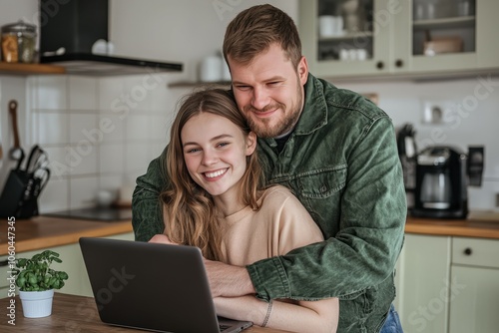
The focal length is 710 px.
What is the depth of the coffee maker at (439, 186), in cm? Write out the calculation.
Edge pixels: (439, 145), (439, 218)
Physical span ≈ 35.7 cm
Span in the image = 218 - 145 = 73 px
Distance from the camera = focal length × physical span / span in the image = 710 × 35.7 / 73 = 347.2 cm
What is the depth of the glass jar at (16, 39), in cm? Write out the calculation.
Edge pixels: (20, 20), (20, 62)
Physical span ≈ 18.5 cm
Span in the image = 62 - 20 = 42 px
Distance from the camera = focal length × physical span / span in the image = 710 × 18.5 / 42 = 312.7 cm
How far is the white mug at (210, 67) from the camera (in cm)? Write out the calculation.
Edge pixels: (210, 55), (210, 82)
Physical span ≈ 15.1 cm
Span in the image = 82 - 55 = 27 px
Distance from the camera = focal length × physical span / span in the image = 710 × 15.1 / 27 = 397.1 cm
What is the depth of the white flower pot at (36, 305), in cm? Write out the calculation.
Edge pixels: (19, 294), (53, 294)
Physical span ≈ 7.8 cm
Span in the image = 53 - 19 = 34 px
Distance from the camera = focal length × physical span / span in the image = 710 × 7.8 / 34 = 162.9 cm
